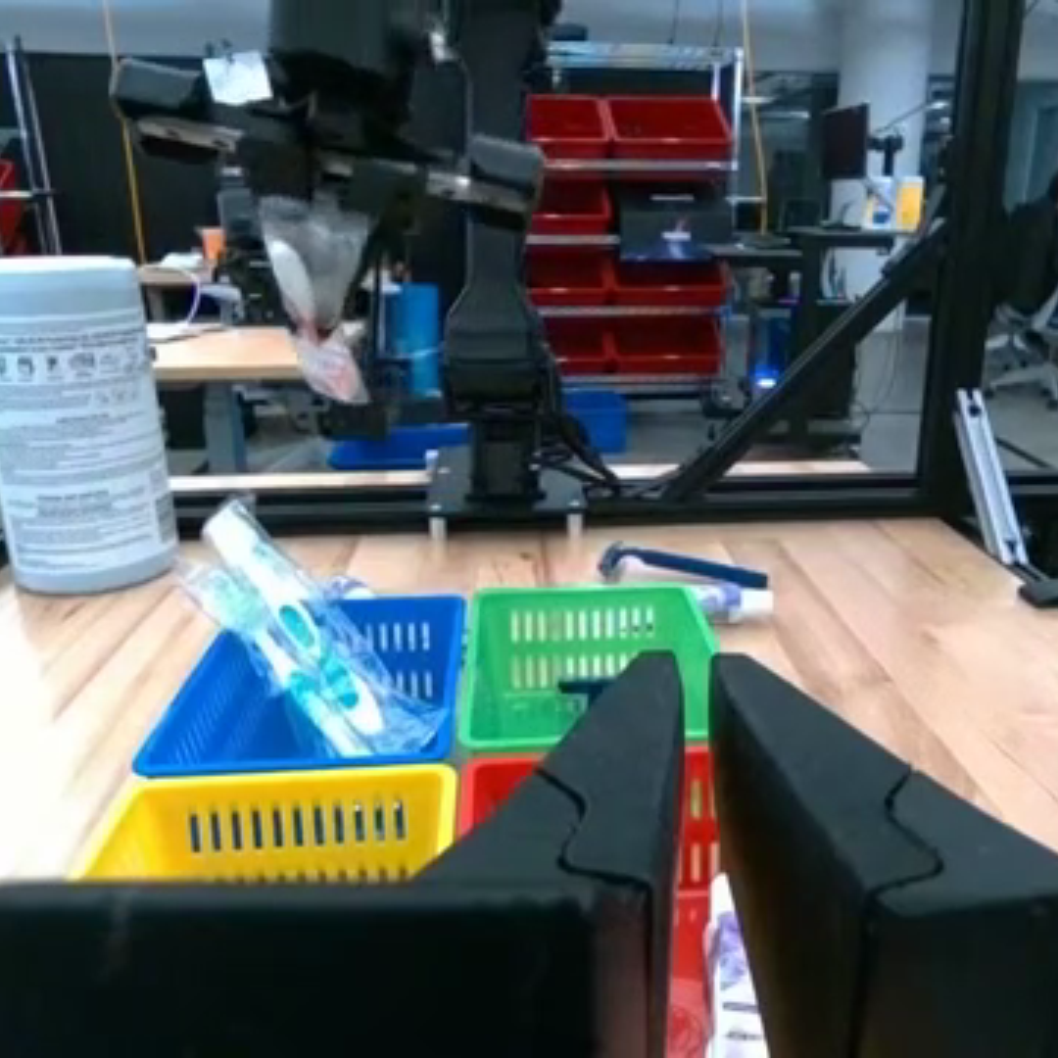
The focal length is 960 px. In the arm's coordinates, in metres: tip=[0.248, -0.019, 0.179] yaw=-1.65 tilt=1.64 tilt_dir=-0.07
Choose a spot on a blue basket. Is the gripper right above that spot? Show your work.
Blue basket: pixel (227, 733)
Where the gripper would land: below the picture
Gap right in the picture ≈ -0.169 m
Gap up in the picture ≈ 0.255 m
Picture right, in the arm's axes = (cos(yaw), sin(yaw)) = (cos(-1.65), sin(-1.65)) = (-0.079, -0.997)
Picture up, in the arm's axes = (-sin(yaw), cos(yaw)) = (0.997, -0.079)
Move = gap right × picture right + gap up × picture up = -0.169 × (-0.079, -0.997) + 0.255 × (0.997, -0.079) = (0.268, 0.148) m
Target = tip + move = (0.248, -0.019) + (0.268, 0.148) = (0.516, 0.129) m
Distance to move = √(0.268² + 0.148²) = 0.306 m
Lined up (within 0.02 m)? 0.306 ≥ 0.02, so no
